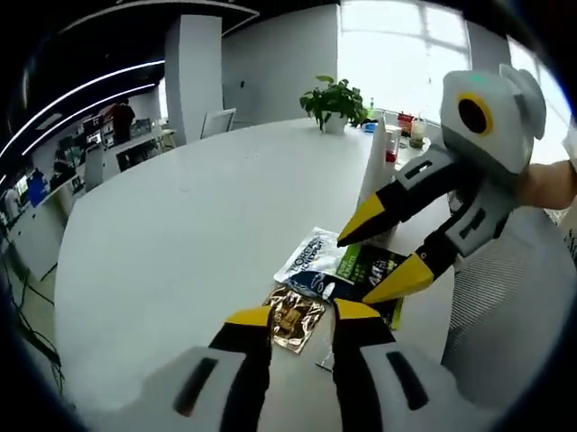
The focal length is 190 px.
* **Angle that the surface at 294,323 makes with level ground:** 0 deg
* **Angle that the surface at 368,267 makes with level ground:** 1 deg
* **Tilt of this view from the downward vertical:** 54 deg
